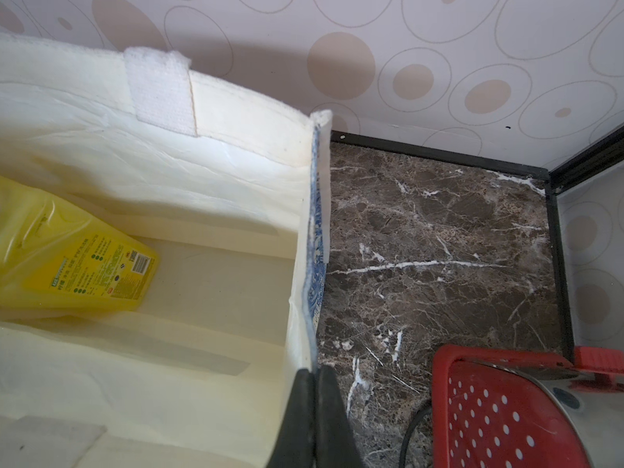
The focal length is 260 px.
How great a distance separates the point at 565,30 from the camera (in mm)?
292

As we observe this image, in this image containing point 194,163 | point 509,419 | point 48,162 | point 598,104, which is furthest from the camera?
point 598,104

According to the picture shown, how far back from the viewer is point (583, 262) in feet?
1.410

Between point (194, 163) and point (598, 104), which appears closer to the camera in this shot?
point (194, 163)

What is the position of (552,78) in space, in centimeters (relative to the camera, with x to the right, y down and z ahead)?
(31.7, -19.1, 34.0)

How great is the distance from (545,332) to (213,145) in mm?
490

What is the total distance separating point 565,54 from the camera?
12.30 inches

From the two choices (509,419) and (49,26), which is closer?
(509,419)

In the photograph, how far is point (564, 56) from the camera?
0.315m

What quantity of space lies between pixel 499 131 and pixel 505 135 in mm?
16

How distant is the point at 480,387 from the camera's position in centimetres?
25.8

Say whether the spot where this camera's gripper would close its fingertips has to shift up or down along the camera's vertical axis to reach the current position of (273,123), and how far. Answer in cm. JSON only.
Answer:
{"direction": "up", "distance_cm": 10.3}

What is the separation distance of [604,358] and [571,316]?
0.921 ft

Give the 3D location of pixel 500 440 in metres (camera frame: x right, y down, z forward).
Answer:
(0.162, 0.167, 0.225)

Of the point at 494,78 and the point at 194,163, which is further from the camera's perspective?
the point at 494,78

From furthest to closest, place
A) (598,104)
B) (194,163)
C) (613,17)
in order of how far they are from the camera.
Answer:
1. (598,104)
2. (613,17)
3. (194,163)

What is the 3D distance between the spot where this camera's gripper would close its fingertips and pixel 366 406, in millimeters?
307

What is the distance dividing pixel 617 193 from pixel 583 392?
359 mm

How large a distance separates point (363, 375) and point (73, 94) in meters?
0.390

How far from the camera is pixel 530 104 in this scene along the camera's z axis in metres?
0.379

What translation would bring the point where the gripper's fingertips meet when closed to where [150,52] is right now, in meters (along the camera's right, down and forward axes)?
(-0.081, -0.133, 0.033)

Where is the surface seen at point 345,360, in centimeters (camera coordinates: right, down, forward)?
(4.7, 16.3, 36.3)

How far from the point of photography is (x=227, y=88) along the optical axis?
13.0cm

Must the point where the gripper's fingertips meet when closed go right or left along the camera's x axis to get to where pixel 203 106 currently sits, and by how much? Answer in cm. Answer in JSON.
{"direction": "left", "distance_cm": 5.9}

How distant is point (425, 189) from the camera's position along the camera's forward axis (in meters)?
0.445

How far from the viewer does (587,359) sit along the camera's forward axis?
22.3cm
